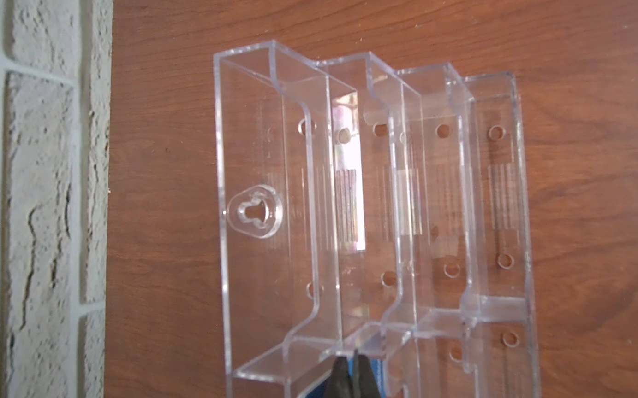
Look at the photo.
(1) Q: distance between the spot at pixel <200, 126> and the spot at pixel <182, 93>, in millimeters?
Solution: 34 millimeters
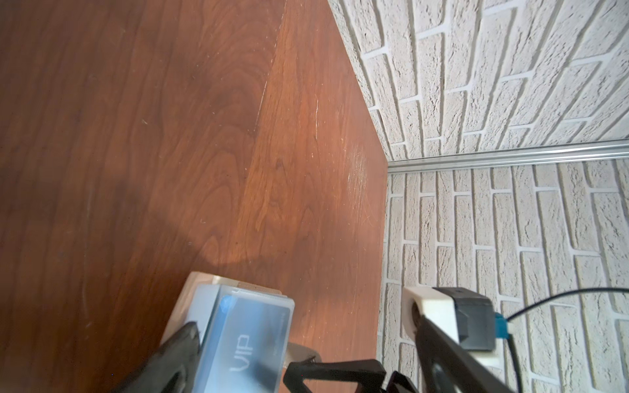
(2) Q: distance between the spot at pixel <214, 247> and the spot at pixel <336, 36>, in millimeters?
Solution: 373 millimeters
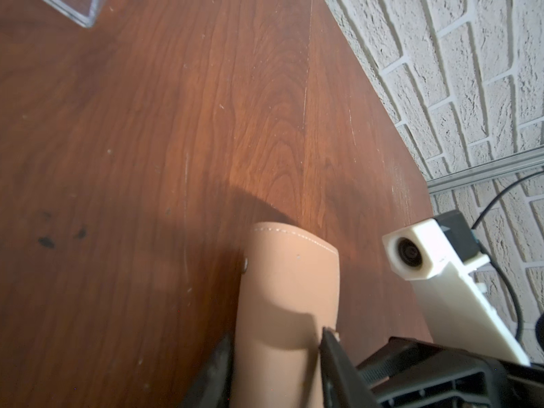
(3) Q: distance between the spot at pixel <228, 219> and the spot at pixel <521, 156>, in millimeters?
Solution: 777 millimeters
